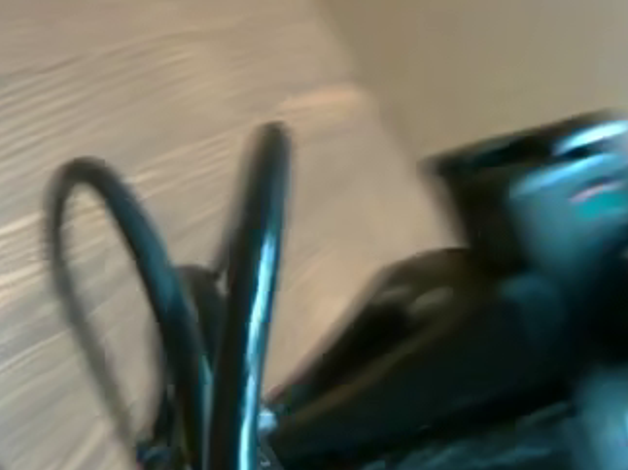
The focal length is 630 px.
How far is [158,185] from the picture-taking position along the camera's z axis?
0.583 m

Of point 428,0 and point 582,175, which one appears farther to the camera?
point 428,0

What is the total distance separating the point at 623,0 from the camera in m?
0.801

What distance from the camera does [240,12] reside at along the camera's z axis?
0.797 meters

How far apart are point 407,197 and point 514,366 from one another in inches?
32.16

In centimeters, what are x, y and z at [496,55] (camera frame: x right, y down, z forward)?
(24.1, -24.1, 88.6)

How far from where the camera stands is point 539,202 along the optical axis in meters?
0.141

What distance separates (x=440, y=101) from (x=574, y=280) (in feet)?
2.748

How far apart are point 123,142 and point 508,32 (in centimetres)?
55.4

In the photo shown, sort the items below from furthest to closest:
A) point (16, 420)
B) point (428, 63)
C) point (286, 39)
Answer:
point (428, 63) → point (286, 39) → point (16, 420)

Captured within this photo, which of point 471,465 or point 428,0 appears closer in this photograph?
point 471,465

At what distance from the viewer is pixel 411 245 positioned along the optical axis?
35.72 inches

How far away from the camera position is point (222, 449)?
74mm

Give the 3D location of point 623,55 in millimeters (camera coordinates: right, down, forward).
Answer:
(373, -219, 823)

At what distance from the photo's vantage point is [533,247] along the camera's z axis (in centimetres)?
14.1

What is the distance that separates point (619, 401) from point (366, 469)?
5.7cm

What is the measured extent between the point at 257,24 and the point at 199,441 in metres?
0.800

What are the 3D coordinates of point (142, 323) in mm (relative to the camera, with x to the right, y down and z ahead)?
(-143, 74, 514)

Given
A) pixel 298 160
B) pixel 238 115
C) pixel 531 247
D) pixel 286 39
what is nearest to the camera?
pixel 531 247

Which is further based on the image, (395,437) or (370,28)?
(370,28)

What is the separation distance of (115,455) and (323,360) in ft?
1.123

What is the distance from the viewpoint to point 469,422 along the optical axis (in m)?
0.144

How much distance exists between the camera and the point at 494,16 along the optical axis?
870 mm
